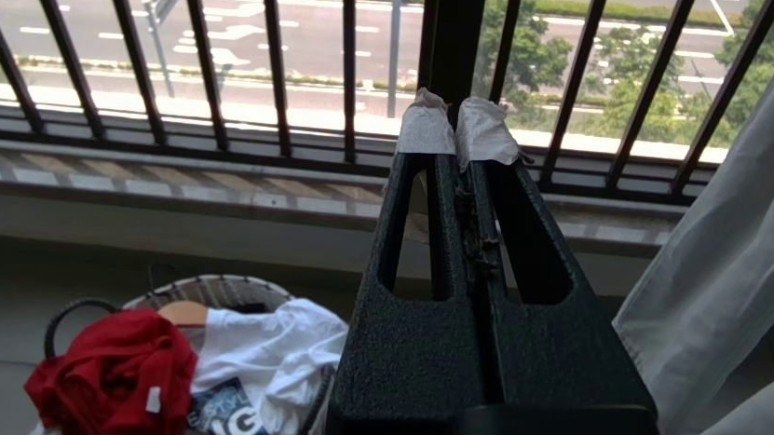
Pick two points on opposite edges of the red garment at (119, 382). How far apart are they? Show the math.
Physical size ≈ 22.7 cm
Endpoints: (27, 381), (189, 383)
Size in the image = √((189 − 27)² + (383 − 381)²) = 162 px
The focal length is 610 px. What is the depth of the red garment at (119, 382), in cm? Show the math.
Depth = focal length × physical size / size in the image = 610 × 22.7 / 162 = 85.5 cm
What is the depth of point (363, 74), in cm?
110.0
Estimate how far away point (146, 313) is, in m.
0.86
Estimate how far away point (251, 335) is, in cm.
90.0
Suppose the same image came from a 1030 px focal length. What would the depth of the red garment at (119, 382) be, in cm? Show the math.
Depth = focal length × physical size / size in the image = 1030 × 22.7 / 162 = 144.3 cm
